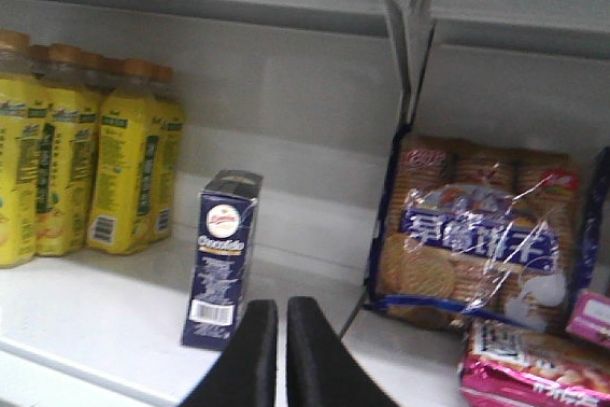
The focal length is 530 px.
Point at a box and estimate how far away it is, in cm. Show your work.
Location: (228, 216)
Opposite edges: (196, 255), (249, 263)
Size in pixels = √((249 - 196)² + (263 - 255)²) = 54 px
Real size ≈ 4.0 cm
Depth = focal length × real size / size in pixels = 530 × 4.0 / 54 = 39.3 cm
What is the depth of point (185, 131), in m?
0.69
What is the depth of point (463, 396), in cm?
35.5
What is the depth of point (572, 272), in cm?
48.2
